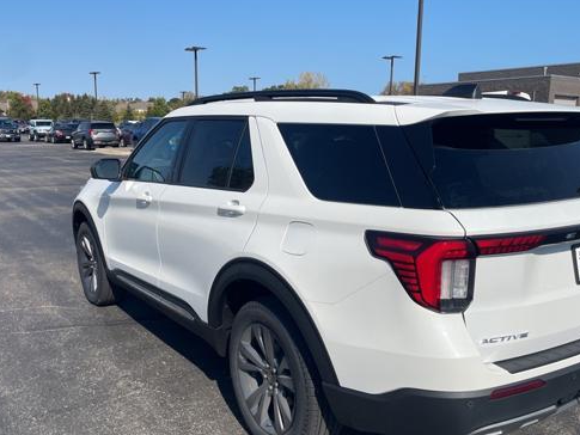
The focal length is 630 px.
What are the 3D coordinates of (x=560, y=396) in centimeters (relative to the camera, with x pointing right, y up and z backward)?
(114, -75, -257)

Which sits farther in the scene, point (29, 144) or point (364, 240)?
point (29, 144)

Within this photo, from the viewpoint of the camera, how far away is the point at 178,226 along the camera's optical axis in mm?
3948

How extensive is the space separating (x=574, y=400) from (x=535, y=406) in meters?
0.33

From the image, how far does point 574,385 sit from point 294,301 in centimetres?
126

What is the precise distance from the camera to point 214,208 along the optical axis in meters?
3.57

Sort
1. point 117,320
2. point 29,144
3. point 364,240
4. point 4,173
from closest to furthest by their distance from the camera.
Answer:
point 364,240 → point 117,320 → point 4,173 → point 29,144

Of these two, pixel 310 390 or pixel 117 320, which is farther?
pixel 117 320

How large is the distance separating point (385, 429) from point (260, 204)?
1.26 meters

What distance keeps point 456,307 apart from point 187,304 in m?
2.01

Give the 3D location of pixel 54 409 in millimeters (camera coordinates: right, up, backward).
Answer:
(-1409, -1150, -3774)

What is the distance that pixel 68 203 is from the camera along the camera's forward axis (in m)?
13.0

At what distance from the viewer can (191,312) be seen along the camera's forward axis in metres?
3.84

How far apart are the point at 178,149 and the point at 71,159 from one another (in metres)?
25.3

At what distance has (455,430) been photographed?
7.85 ft

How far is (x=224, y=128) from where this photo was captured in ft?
12.4

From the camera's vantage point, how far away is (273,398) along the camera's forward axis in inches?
126

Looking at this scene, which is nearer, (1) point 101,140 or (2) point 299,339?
(2) point 299,339

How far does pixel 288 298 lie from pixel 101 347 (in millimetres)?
2471

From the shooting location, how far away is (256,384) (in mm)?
3352

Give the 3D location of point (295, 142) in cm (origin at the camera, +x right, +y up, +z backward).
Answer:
(3, 37, -315)

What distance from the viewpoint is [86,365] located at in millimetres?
4447

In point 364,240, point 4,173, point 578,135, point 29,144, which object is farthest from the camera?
point 29,144
